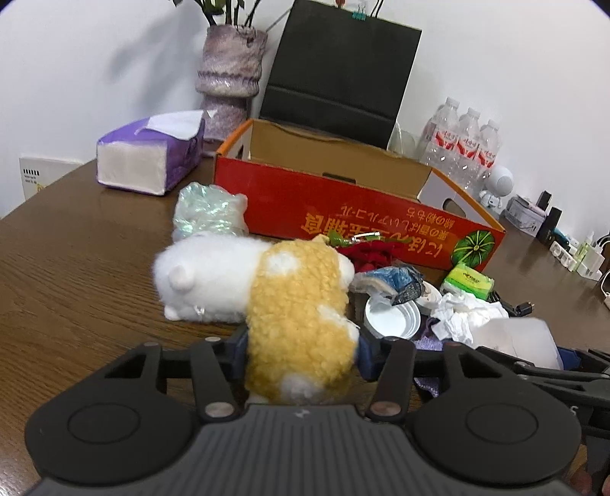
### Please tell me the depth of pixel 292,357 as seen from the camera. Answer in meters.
0.111

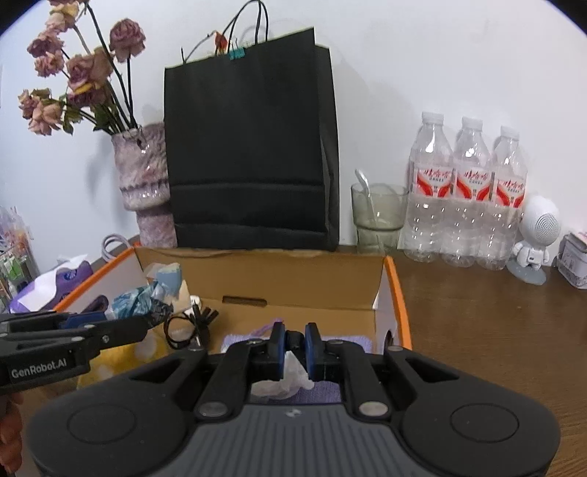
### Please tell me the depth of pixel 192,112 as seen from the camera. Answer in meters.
0.332

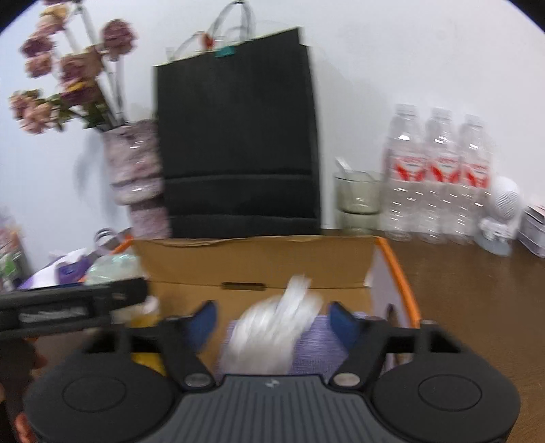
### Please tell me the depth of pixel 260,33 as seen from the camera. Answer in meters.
0.326

